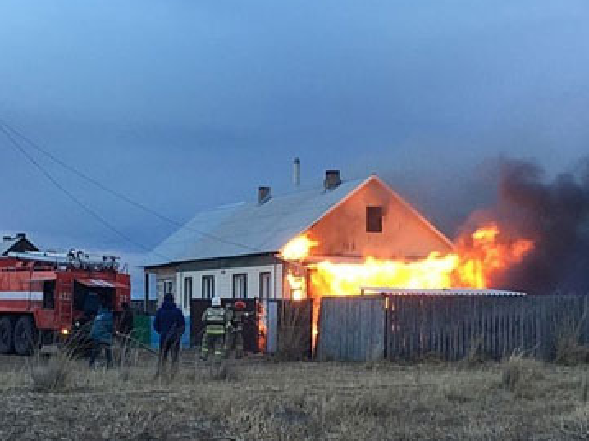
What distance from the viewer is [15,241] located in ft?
218

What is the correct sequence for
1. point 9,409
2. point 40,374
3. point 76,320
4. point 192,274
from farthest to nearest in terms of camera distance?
point 192,274 → point 76,320 → point 40,374 → point 9,409

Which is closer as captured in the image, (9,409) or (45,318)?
(9,409)

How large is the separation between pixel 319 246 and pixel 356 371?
16.2 metres

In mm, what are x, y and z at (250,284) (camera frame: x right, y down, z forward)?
(-1580, 2278, 44167)

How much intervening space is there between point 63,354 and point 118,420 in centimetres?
681

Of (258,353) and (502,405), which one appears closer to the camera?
(502,405)

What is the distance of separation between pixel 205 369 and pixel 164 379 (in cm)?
340

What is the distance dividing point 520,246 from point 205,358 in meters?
14.2

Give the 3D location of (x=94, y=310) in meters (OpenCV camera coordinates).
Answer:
(-5.03, 2.27, 31.02)

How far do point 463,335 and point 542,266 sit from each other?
12.8 meters

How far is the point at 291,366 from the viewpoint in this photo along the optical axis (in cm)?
2908

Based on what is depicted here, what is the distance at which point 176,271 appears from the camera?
52.1m

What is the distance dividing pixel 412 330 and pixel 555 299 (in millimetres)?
3386

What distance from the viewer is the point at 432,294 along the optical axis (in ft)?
106

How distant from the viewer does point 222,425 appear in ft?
45.9

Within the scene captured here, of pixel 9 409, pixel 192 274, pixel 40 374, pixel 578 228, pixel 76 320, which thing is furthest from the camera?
pixel 192 274

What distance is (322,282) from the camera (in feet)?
137

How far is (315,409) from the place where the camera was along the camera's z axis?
1523cm

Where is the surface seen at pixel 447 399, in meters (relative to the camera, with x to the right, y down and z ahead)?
(2.11, 2.47, 17.33)

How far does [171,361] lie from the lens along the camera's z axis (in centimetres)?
2186

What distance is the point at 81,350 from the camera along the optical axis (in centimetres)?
2878

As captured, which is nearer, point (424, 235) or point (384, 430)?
point (384, 430)
